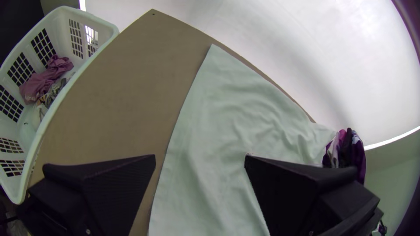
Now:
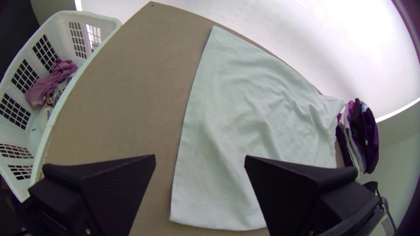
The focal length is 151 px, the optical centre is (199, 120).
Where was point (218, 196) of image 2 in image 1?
[194, 220]
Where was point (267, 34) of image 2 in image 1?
[266, 57]
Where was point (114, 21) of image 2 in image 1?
[112, 27]
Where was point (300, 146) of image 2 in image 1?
hidden
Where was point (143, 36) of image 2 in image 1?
[138, 49]
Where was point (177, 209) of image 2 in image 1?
[155, 228]
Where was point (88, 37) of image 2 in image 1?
[86, 38]
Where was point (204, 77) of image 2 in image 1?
[194, 102]
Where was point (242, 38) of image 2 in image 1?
[239, 60]
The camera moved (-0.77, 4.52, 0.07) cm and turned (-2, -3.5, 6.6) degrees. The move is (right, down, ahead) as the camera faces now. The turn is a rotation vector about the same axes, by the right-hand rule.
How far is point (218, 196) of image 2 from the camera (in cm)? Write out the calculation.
Match in image 1: (194, 220)
Lens distortion: too large to triangulate
Depth ≈ 25.6 cm
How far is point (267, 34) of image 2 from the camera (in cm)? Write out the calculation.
Match in image 1: (266, 57)
Lens distortion: too large to triangulate
Depth ≈ 44.2 cm
